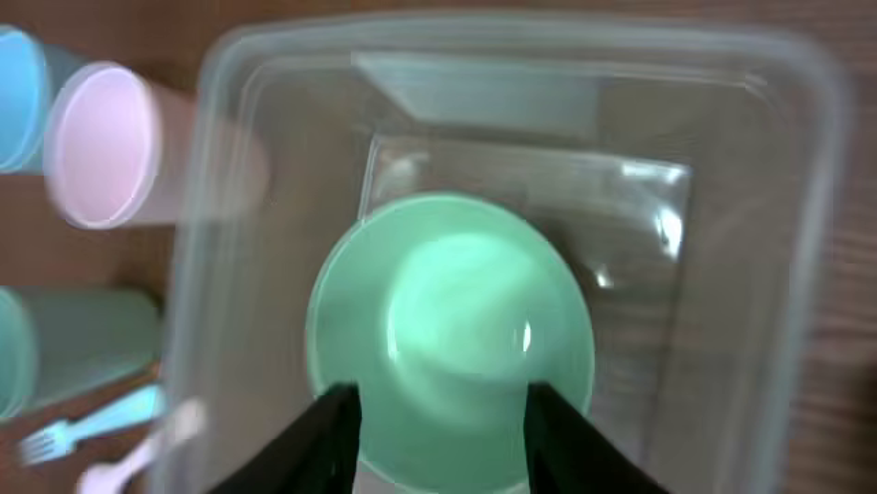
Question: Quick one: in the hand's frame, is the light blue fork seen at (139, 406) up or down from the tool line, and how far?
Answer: 15.6 centimetres down

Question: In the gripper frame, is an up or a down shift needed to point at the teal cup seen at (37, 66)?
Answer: up

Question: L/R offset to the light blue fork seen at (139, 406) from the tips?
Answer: 20.5 centimetres to the left

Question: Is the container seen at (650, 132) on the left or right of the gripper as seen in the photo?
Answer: right

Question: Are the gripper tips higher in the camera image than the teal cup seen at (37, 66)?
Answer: no

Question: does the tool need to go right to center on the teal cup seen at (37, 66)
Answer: no

